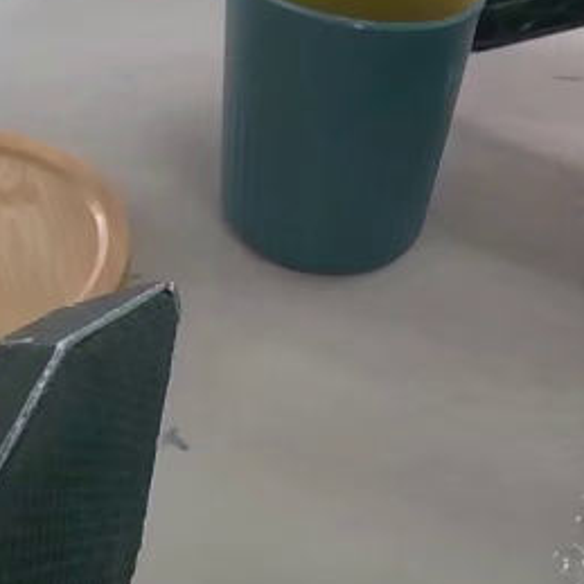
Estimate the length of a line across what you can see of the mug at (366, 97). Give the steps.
Real size ≈ 6.9 cm
Endpoints: (224, 94), (456, 100)
Size in pixels = √((456 − 224)² + (100 − 94)²) = 232 px
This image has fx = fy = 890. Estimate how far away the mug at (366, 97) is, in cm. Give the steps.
Depth = focal length × real size ÷ size in pixels = 890 × 6.9 ÷ 232 = 26.5 cm
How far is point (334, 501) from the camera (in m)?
0.221
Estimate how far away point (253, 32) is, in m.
0.245
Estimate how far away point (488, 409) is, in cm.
25.5
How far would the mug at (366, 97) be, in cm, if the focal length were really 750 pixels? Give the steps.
Depth = focal length × real size ÷ size in pixels = 750 × 6.9 ÷ 232 = 22.3 cm
